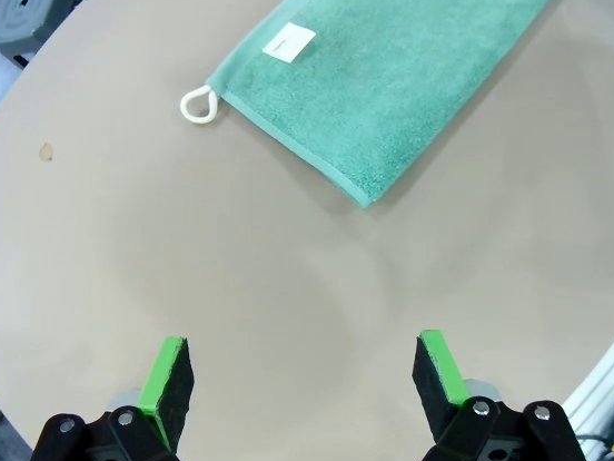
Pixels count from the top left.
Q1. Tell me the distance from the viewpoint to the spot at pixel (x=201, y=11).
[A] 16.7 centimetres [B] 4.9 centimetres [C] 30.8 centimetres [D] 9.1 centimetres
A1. C

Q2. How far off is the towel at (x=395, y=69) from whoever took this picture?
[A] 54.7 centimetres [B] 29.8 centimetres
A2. B

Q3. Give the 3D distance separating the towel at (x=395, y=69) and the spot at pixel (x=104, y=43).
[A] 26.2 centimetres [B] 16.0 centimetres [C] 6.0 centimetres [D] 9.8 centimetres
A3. A

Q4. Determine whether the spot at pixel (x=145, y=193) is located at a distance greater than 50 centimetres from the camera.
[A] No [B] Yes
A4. A

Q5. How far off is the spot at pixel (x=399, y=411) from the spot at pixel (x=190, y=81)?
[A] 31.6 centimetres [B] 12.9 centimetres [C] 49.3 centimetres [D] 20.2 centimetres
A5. A

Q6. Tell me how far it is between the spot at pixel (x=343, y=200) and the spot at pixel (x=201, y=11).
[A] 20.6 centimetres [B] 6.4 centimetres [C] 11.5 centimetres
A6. A

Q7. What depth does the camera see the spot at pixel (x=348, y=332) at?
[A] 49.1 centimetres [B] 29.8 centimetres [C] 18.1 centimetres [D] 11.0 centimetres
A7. B

